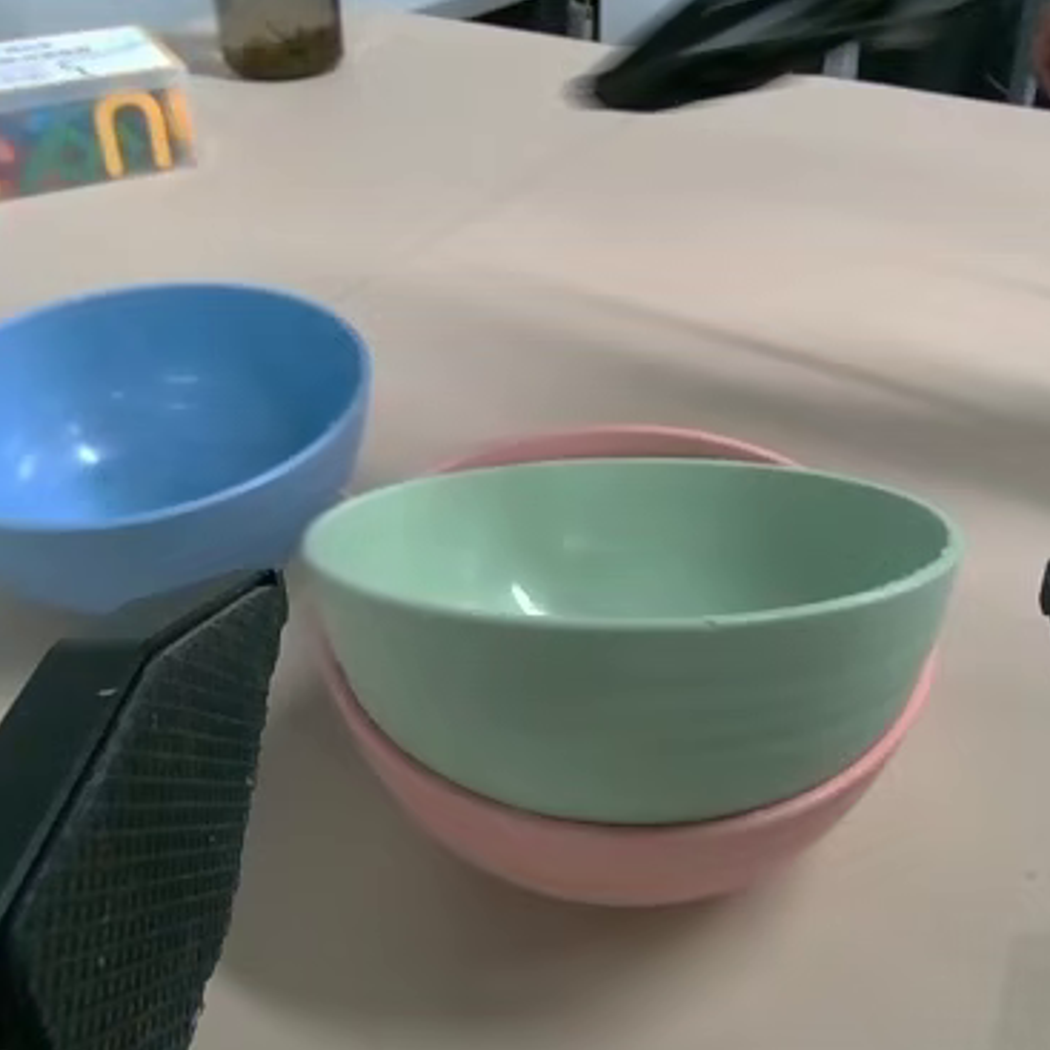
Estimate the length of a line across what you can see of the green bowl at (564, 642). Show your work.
Real size ≈ 11.0 cm
Endpoints: (333, 642), (931, 642)
Size in the image = 931 − 333 = 598 px
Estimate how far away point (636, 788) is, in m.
0.193
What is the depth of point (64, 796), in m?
0.063
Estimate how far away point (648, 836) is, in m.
0.197
